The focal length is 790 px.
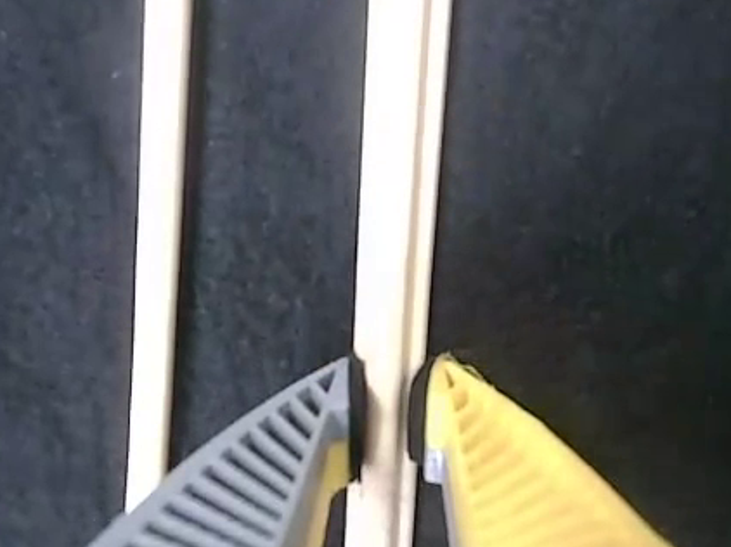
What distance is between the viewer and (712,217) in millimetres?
136

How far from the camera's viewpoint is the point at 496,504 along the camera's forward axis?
3.89 inches

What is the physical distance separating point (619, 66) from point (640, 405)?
0.210 ft

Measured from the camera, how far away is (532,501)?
0.10 meters

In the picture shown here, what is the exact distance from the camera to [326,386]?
13.1cm

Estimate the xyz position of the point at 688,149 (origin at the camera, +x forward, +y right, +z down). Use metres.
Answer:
(0.133, 0.056, -0.021)

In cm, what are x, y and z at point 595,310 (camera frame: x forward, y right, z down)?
(14.3, 4.2, 0.7)

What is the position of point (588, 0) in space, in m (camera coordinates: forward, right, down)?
(0.126, 0.036, -0.044)

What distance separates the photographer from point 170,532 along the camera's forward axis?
93mm

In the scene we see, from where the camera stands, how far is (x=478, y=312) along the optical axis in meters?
0.14

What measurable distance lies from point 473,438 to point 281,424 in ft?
0.09

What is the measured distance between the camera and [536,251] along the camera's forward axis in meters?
0.14

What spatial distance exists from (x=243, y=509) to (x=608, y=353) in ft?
0.26

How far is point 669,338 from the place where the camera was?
144 mm

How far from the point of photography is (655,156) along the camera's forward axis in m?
0.13

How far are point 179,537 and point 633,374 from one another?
0.09m

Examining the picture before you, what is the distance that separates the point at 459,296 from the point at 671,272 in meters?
0.04
